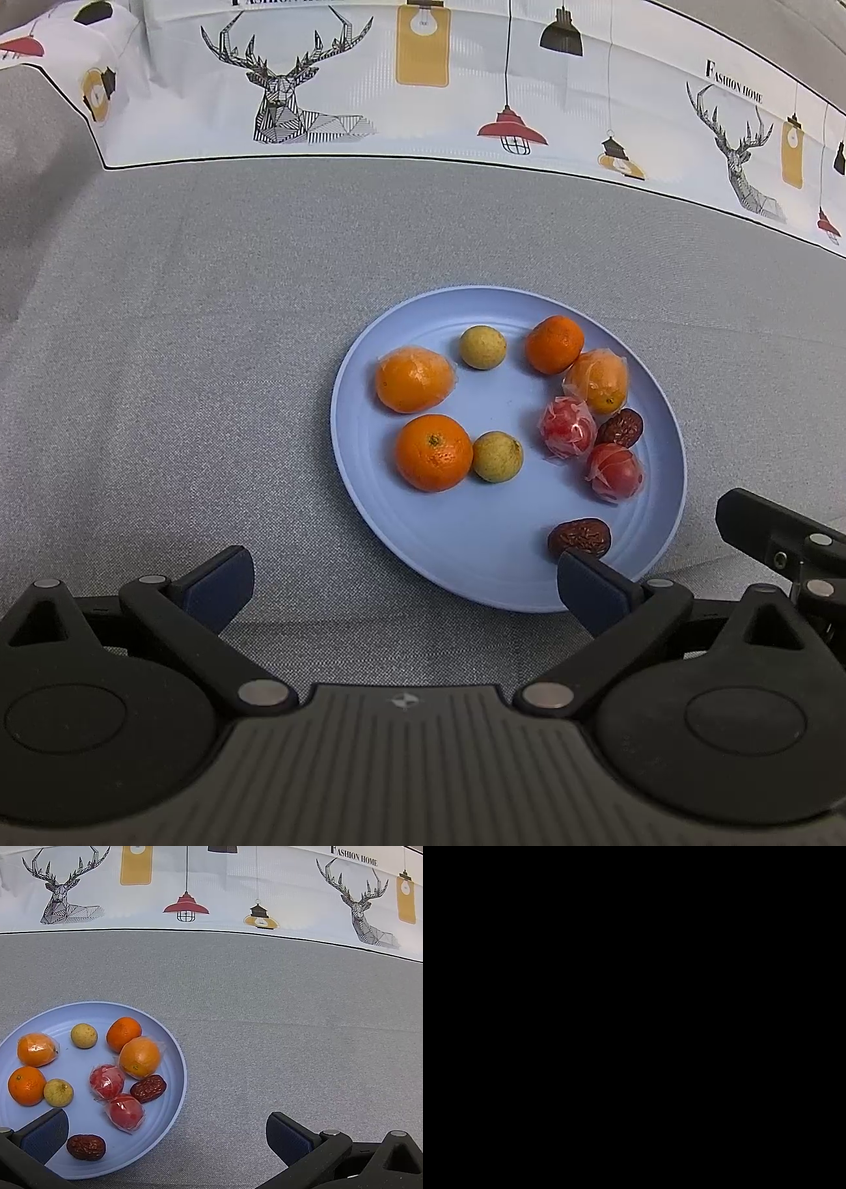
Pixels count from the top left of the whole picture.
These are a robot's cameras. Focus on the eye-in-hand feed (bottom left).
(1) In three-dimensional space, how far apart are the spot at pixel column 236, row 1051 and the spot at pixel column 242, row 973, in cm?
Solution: 14.3 centimeters
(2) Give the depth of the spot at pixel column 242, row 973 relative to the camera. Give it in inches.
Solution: 16.8 inches
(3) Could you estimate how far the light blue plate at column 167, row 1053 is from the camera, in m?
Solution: 0.291 meters
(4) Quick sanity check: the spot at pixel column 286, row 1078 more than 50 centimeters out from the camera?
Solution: No
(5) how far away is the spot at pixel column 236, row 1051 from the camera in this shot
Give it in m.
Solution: 0.324 meters
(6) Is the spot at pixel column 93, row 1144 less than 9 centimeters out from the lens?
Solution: No
